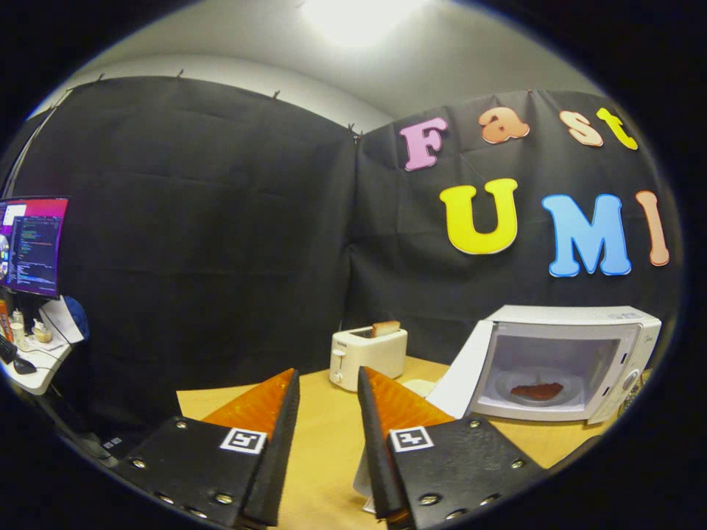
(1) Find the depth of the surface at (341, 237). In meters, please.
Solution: 1.128
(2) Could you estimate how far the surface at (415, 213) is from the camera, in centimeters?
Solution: 101.0
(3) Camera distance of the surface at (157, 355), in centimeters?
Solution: 60.3
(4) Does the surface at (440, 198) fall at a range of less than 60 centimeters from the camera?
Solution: no
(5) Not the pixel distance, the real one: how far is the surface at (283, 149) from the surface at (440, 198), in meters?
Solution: 0.741
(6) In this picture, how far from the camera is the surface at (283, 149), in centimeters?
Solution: 97.2
